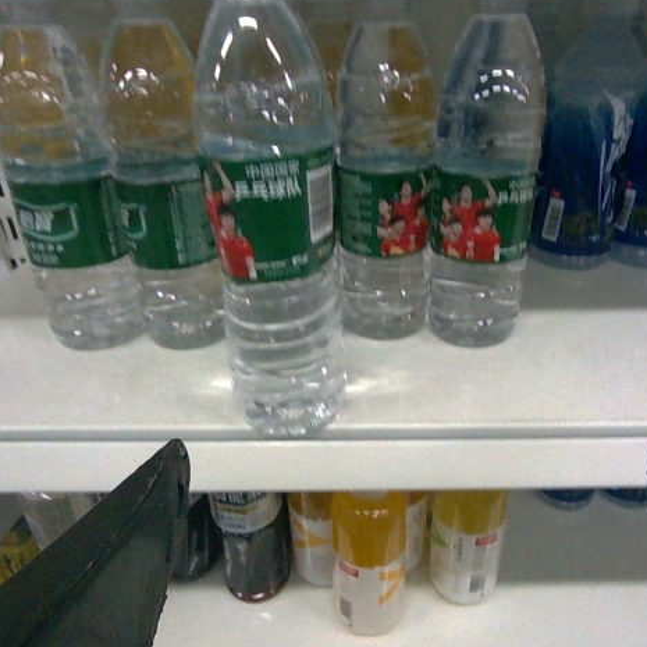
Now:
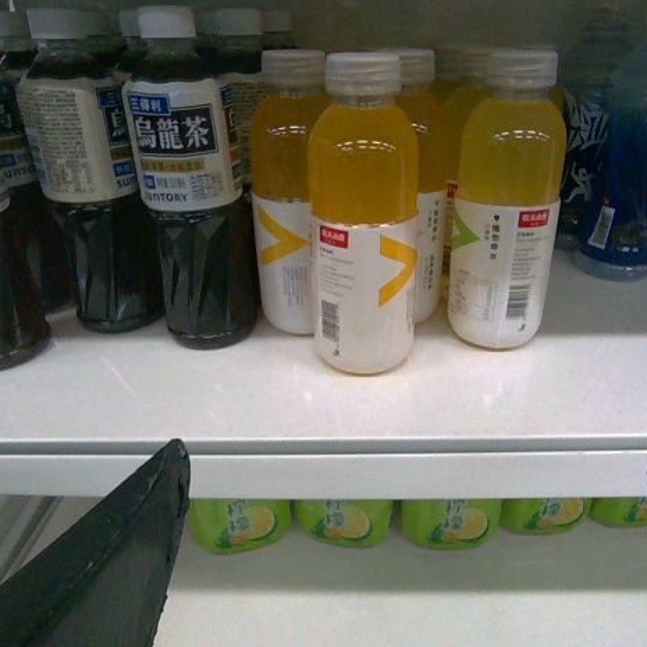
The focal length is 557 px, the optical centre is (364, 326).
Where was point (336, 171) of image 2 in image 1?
[351, 537]
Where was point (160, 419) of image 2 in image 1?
out of view
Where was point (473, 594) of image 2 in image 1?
out of view
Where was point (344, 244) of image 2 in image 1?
[356, 577]
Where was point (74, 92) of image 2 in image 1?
hidden
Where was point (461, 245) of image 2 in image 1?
[439, 547]
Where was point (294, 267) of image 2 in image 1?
[319, 557]
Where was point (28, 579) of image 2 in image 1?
on the gripper
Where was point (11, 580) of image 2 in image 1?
on the gripper
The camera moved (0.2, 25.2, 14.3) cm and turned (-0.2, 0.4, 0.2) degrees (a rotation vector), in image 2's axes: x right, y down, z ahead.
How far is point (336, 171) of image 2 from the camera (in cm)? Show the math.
Match in image 1: (351, 537)
Lens distortion: small
Without the rotation = (351, 537) rotated by (0.2, -0.4, -0.2) degrees = (348, 535)
Parallax in y = 535 - 171 = 364 px
Pixels from centre = 535 - 326 = 209 px
Depth = (focal length * move down - pixels from centre * move ahead) / parallax = (557 * 25.2 - 209 * 14.3) / 364 = (14036.4 - 2988.7) / 364 = 11047.7 / 364 = 30.4 cm
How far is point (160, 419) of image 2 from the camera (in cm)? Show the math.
Match in image 1: out of view, so can't triangulate
Estimated depth ≈ 32.6 cm
